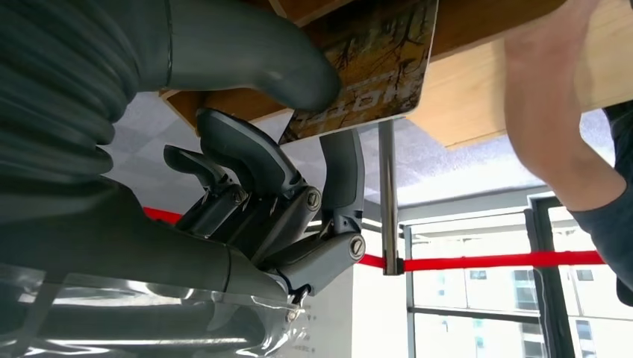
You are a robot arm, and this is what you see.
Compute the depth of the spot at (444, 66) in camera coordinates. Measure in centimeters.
35
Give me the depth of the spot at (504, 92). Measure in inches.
15
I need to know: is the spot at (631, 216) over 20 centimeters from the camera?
yes
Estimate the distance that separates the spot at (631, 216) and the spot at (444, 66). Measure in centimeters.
33
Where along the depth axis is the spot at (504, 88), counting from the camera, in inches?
15
